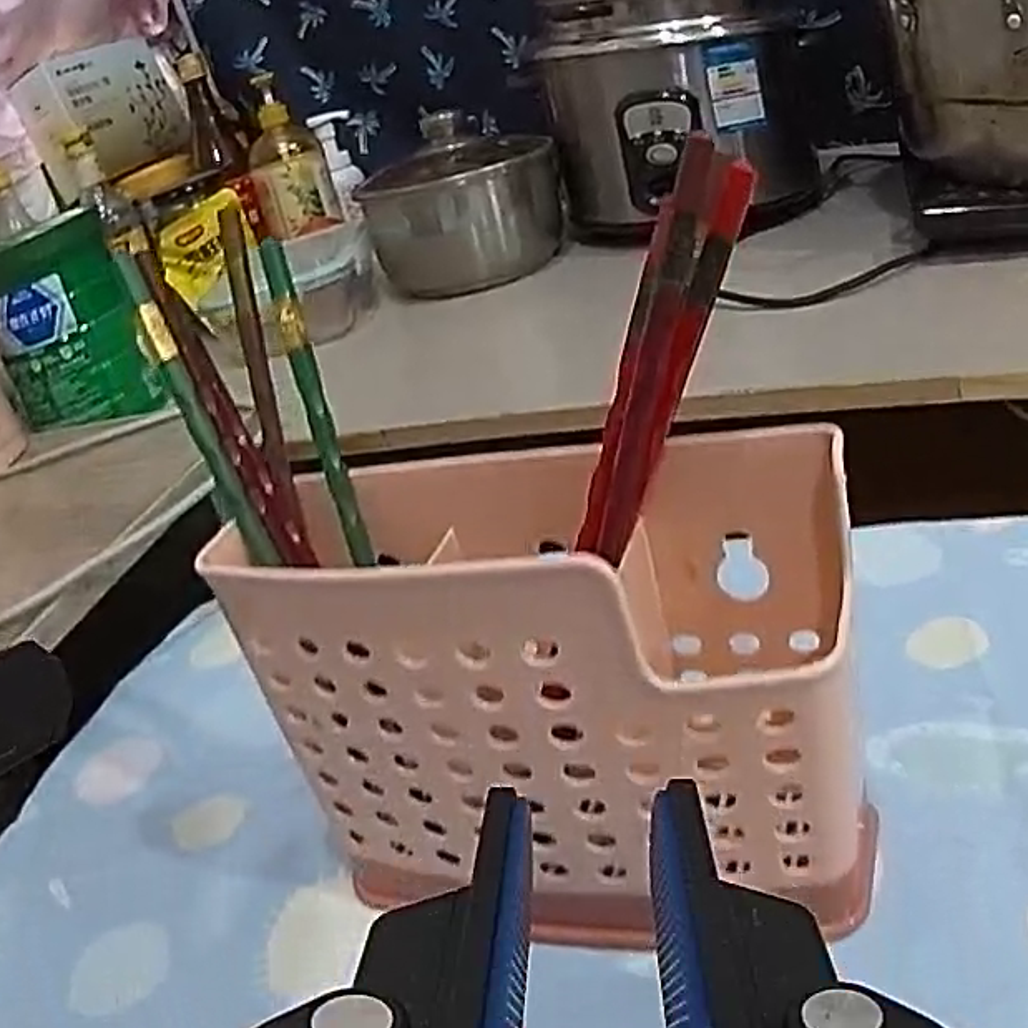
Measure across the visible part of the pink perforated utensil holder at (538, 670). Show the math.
Physical size ~ 15.9 cm
Opposite edges: (515, 454), (557, 940)
Size in the image = sqrt((557 - 515)**2 + (940 - 454)**2) = 488 px
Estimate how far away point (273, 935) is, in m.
0.353
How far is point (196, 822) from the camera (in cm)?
41.4
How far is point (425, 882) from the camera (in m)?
0.340
